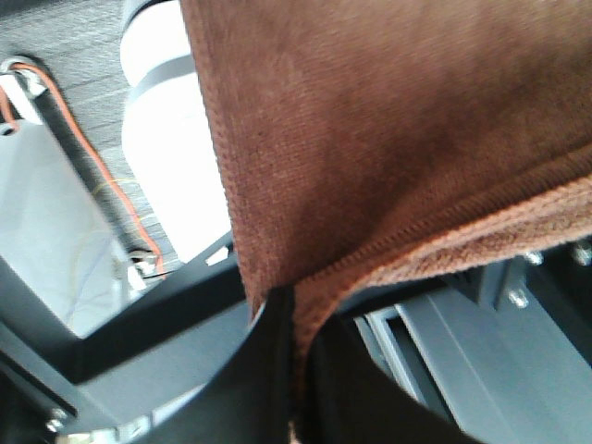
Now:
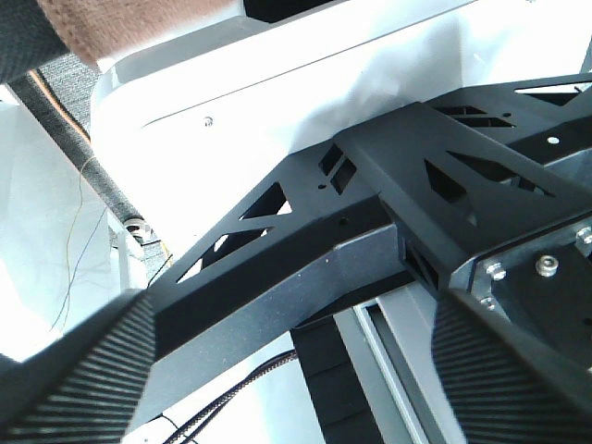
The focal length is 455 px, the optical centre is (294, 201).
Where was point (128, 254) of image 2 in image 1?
[129, 287]
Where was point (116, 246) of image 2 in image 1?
[118, 277]
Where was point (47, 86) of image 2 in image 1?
[70, 111]
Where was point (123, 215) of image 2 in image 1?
[128, 246]
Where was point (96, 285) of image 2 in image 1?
[96, 312]
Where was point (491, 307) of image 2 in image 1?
[527, 299]
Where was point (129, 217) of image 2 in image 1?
[134, 249]
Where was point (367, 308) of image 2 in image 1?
[387, 320]
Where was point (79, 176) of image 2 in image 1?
[89, 202]
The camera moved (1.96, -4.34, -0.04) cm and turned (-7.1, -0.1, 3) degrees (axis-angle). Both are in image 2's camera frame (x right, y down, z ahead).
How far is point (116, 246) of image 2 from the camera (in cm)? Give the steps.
In image 1: (118, 277)
Lens distortion: small
With the camera's turn undone = (118, 277) rotated by (7.1, 0.1, -3) degrees = (124, 229)
Disparity in y = 229 − 246 = -17 px
Pixels from centre = 229 − 201 = 28 px
Depth = (focal length × move down − pixels from centre × move ahead) ÷ disparity = (455 × (-4.34) − 28 × (-0.04)) ÷ (-17) = (-1974.7 − (-1.12)) ÷ (-17) = -1973.58 ÷ (-17) = 116.1 cm
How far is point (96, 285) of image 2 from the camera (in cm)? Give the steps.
In image 1: (96, 312)
Lens distortion: small
With the camera's turn undone = (96, 312) rotated by (7.1, 0.1, -3) degrees = (106, 264)
Disparity in y = 264 − 285 = -21 px
Pixels from centre = 264 − 201 = 63 px
Depth = (focal length × move down − pixels from centre × move ahead) ÷ disparity = (455 × (-4.34) − 63 × (-0.04)) ÷ (-21) = (-1974.7 − (-2.52)) ÷ (-21) = -1972.18 ÷ (-21) = 93.9 cm
